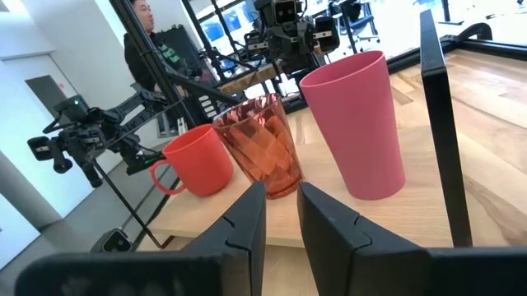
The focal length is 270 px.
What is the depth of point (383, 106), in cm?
22.2
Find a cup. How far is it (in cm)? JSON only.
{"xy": [194, 153], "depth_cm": 39.0}
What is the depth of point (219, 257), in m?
0.04
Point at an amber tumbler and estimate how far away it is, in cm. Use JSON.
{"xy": [251, 127], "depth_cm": 29.4}
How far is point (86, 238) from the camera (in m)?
2.66
